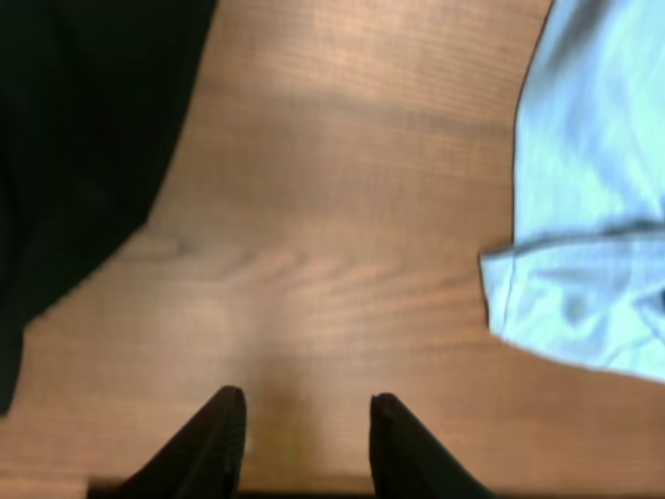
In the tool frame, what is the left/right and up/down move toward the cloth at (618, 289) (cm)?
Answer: 19.9 cm right, 7.7 cm down.
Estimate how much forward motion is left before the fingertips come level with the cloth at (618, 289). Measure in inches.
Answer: Approx. 7.0 in.
